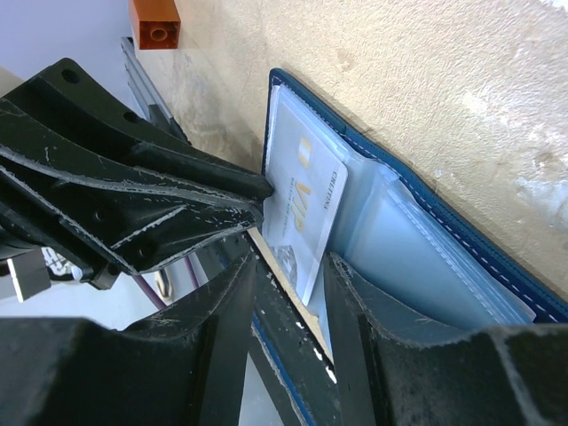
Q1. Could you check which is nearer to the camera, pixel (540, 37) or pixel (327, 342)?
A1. Pixel (540, 37)

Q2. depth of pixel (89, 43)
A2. About 50.8 centimeters

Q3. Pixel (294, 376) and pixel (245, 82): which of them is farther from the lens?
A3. Pixel (294, 376)

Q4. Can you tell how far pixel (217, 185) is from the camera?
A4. About 17.6 centimeters

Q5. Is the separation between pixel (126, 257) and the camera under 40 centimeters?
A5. Yes

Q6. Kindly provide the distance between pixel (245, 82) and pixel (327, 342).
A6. About 14.8 centimeters

